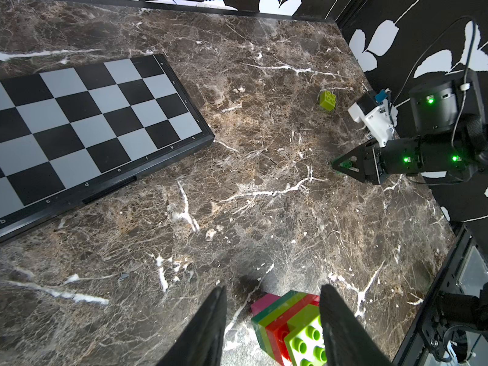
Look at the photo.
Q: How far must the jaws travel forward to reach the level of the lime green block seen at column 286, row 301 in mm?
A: 93mm
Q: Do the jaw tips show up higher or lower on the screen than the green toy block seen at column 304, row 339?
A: higher
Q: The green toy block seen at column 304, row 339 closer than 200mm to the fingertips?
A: yes
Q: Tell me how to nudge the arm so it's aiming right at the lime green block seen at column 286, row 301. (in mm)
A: right 19mm, then down 146mm
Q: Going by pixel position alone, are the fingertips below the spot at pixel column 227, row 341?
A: no
